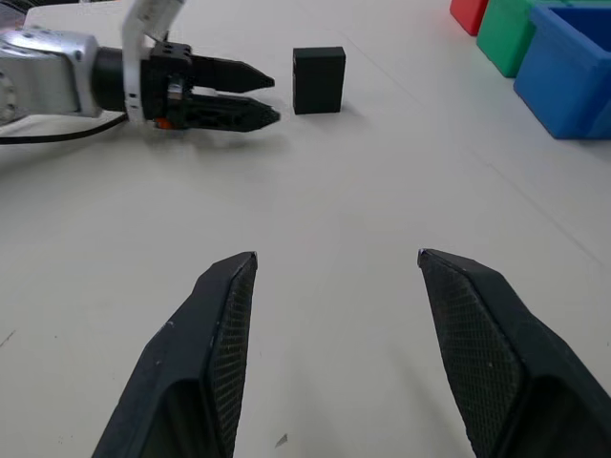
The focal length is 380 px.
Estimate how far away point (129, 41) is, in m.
0.265
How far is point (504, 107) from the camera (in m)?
0.377
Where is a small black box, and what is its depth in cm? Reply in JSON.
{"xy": [319, 67], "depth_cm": 32.4}
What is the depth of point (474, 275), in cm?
7.8
